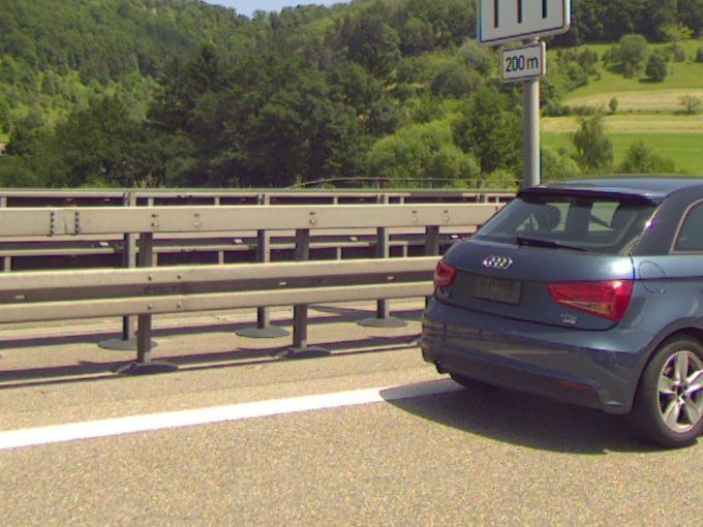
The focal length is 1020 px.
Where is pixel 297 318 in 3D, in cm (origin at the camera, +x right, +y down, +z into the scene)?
(-52, 49, 965)

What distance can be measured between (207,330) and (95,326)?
3.34 feet

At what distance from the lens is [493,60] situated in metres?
10.3

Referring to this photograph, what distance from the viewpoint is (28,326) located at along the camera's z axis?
8.83 m

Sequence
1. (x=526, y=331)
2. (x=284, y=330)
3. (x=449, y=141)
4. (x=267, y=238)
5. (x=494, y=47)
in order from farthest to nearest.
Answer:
(x=449, y=141) → (x=494, y=47) → (x=267, y=238) → (x=284, y=330) → (x=526, y=331)

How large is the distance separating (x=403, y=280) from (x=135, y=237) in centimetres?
243

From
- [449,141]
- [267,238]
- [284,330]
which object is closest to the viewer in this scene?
[284,330]

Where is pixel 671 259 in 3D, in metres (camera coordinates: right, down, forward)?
(1.71, -0.03, 5.65)

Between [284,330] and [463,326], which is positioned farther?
[284,330]

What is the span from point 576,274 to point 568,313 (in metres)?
0.24

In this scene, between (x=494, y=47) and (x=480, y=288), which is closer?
(x=480, y=288)

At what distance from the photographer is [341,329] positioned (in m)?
9.10

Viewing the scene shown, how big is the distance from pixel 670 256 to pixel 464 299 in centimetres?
118

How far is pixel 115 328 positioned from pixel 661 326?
460 cm

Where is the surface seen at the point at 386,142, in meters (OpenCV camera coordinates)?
(2.60, -9.01, 78.58)

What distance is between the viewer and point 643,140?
76897 millimetres

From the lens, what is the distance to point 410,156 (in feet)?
252

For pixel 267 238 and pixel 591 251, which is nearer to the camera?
pixel 591 251

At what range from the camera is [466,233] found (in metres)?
5.62

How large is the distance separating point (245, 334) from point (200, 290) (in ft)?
5.28

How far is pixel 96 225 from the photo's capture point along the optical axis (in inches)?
276

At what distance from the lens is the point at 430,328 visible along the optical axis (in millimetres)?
5589

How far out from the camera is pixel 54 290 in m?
6.66
